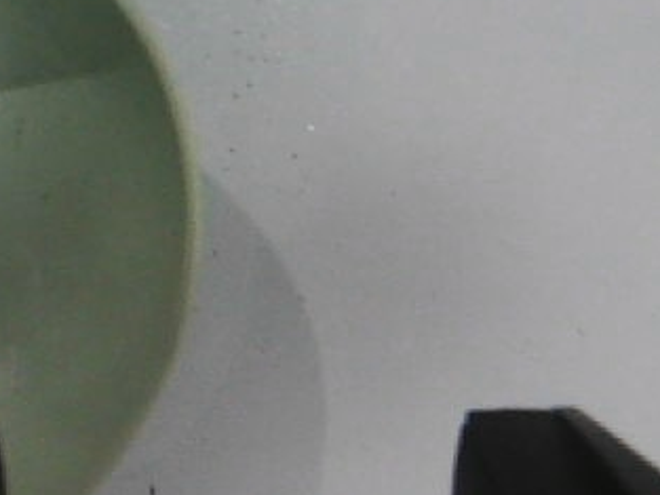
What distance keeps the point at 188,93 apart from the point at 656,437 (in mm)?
129

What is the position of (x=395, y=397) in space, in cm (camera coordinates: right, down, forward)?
(1.4, 3.3, 23.7)

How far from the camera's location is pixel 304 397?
0.24 m

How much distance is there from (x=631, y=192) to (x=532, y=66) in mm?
36

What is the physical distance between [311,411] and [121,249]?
57 millimetres

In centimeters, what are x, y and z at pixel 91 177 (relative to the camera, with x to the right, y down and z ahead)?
(-5.6, -1.6, 23.8)

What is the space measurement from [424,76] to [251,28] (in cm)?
4.2

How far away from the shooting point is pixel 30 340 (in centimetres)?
23.8

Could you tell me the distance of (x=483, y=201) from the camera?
0.793ft

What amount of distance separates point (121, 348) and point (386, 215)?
6.8 cm

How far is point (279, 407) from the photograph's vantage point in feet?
0.78

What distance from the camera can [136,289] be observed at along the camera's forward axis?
0.761ft

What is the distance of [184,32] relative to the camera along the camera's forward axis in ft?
0.81

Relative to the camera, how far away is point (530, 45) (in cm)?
24.5

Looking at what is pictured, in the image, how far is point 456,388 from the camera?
0.24m

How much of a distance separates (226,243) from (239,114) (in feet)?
0.10

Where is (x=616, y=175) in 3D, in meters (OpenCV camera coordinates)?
(0.064, -0.016, 0.243)

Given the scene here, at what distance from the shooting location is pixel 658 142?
0.24 metres
